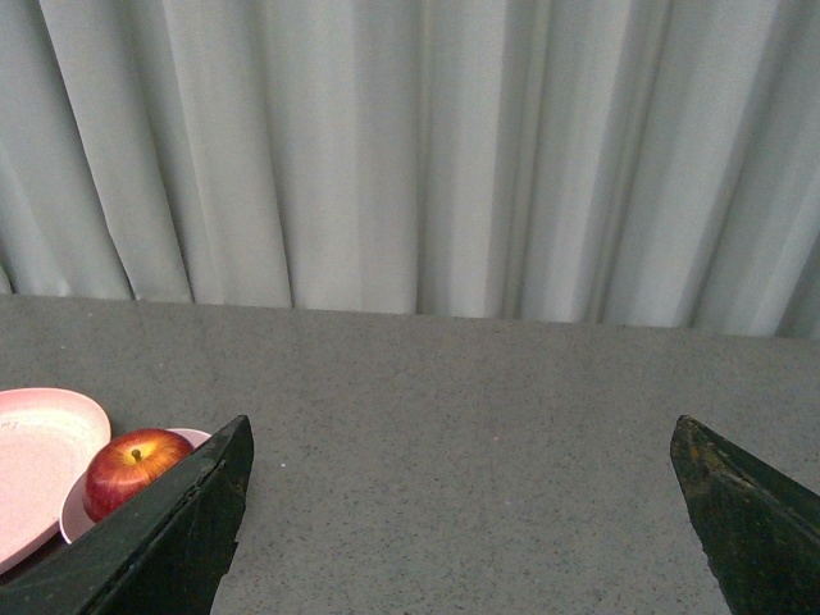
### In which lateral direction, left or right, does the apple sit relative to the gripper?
Left.

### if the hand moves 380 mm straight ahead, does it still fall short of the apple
No.

